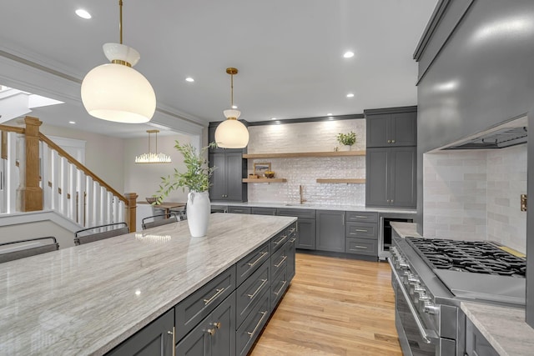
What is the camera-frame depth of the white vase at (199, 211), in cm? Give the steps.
Edge pixels: (197, 191), (197, 237)
Actual span across the view ≈ 39.5 cm
Span in pixels = 237 − 191 = 46 px
Focal length ≈ 250 px
Depth = focal length × actual span ÷ span in pixels = 250 × 39.5 ÷ 46 = 214.7 cm
